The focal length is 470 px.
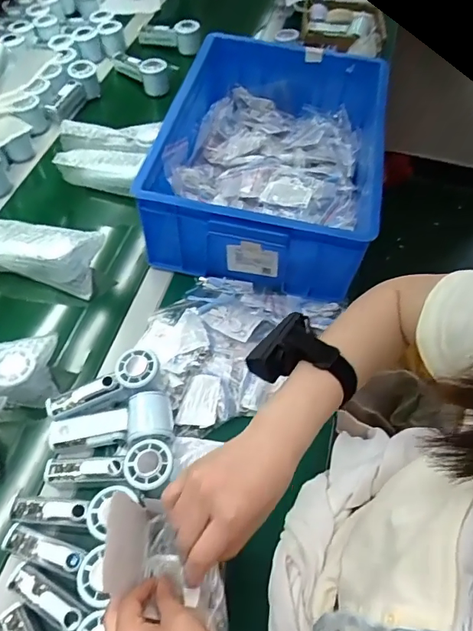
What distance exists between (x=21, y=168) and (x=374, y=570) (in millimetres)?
906

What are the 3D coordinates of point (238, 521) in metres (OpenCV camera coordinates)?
(0.001, 0.142, 0.323)

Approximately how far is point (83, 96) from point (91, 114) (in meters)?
0.063

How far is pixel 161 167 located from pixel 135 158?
0.178 m

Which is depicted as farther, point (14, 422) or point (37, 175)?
point (37, 175)

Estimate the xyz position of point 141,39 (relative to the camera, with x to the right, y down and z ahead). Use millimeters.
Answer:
(-223, -651, 1110)

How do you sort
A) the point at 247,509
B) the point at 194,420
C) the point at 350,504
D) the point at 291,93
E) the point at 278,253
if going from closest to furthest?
1. the point at 247,509
2. the point at 350,504
3. the point at 194,420
4. the point at 278,253
5. the point at 291,93

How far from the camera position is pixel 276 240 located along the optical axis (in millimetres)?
652

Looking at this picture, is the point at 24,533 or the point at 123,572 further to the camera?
the point at 24,533

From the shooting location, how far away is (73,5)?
3.880ft

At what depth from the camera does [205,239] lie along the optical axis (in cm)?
69.3

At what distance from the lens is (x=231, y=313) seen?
710mm

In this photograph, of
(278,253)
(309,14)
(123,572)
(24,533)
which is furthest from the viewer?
(309,14)

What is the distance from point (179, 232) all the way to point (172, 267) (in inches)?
3.63

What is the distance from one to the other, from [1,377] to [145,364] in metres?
0.185

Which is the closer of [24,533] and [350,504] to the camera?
[350,504]

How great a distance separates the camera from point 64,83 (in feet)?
3.269

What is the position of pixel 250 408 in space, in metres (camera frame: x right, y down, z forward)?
(0.019, 0.126, 0.639)

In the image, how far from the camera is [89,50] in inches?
41.76

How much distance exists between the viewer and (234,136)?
840mm

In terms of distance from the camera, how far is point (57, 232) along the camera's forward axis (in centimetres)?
75.7

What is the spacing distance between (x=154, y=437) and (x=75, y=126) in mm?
574

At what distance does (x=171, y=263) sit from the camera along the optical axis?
2.517 ft
